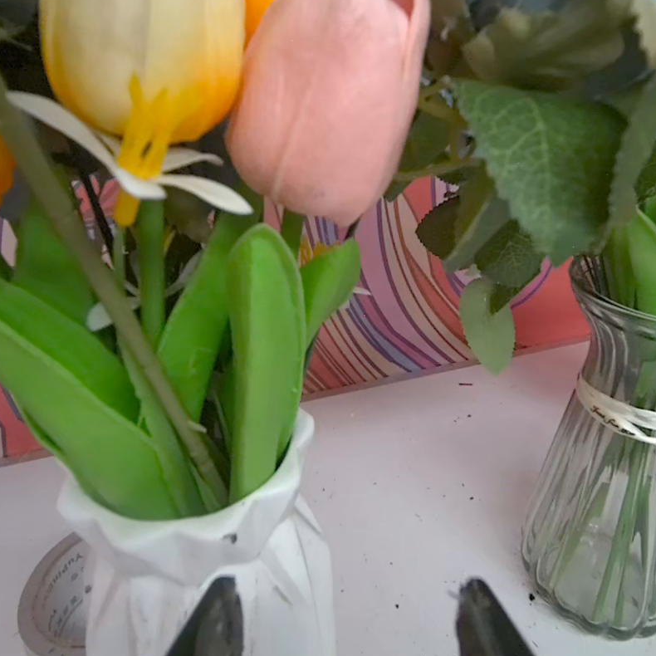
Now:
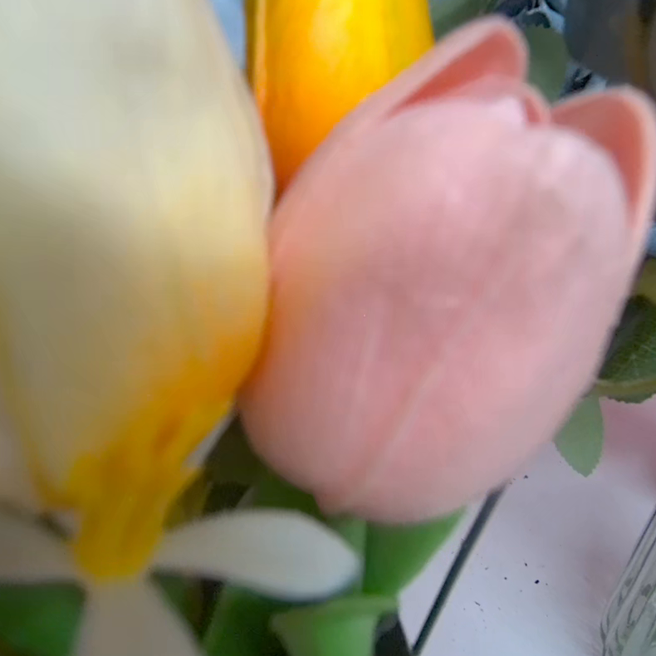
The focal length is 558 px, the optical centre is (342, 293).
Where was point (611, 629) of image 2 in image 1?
[527, 527]
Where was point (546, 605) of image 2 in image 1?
[478, 517]
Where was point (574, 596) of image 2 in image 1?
[502, 510]
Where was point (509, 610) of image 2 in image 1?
[445, 521]
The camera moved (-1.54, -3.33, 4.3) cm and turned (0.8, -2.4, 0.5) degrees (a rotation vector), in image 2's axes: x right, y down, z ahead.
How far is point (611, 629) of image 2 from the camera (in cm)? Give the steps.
Same point in image 1: (527, 527)
Lens distortion: small, but non-square pixels can throw off triangulation
Depth ≈ 33.3 cm
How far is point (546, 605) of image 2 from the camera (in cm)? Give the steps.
Same point in image 1: (478, 517)
Lens distortion: small, but non-square pixels can throw off triangulation
Depth ≈ 38.4 cm
